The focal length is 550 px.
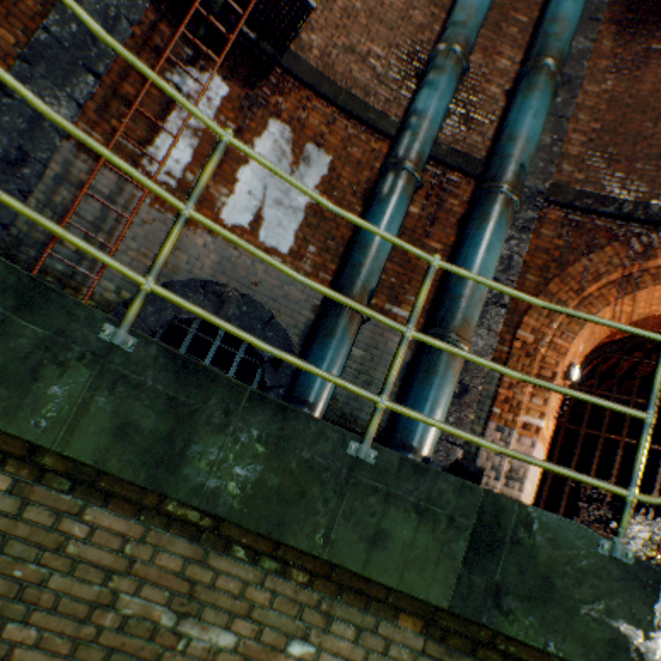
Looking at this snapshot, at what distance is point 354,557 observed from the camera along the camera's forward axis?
285cm

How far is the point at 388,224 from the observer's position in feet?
22.4

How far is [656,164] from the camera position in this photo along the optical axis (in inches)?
306

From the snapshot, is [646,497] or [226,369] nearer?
[646,497]

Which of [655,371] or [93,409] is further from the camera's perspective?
[655,371]

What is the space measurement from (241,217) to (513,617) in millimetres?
5435

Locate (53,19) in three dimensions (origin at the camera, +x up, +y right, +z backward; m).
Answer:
(3.07, -2.77, -5.74)

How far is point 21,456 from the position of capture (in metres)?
2.71

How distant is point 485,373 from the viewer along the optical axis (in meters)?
6.67

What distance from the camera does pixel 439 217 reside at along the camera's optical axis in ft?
25.1

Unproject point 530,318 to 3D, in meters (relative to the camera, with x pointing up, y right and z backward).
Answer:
(0.12, 2.52, -6.95)

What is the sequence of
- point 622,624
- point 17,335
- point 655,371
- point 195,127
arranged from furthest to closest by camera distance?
point 195,127, point 655,371, point 622,624, point 17,335

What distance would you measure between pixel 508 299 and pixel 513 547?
15.1 feet

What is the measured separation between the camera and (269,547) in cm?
309

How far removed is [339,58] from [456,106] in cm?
182

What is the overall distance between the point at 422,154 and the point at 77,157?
409 cm

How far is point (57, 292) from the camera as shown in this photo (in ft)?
8.50

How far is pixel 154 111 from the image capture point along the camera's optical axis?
21.5ft

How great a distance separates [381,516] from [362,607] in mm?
612

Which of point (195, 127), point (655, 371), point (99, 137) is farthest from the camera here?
point (195, 127)

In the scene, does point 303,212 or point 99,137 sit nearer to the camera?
point 99,137

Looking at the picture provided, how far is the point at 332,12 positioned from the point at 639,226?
5.10 metres

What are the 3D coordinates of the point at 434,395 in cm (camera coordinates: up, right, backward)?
(-76, 118, -614)
